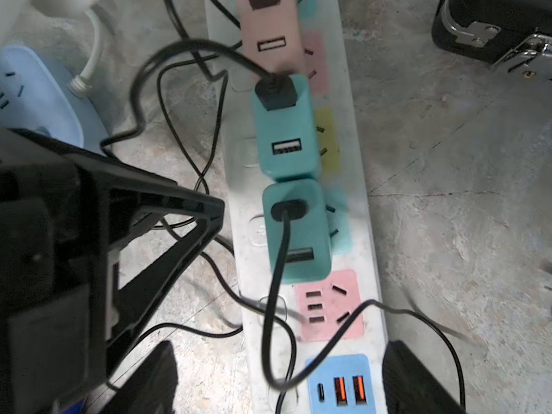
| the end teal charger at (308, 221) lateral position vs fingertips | 1.3 cm to the right |
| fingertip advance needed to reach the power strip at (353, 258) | 7.5 cm |
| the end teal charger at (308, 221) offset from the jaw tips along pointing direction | 4.9 cm |
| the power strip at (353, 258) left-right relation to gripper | right |
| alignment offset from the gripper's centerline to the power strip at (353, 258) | 4.2 cm to the right and 2.6 cm down |
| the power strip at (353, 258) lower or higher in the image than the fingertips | higher |
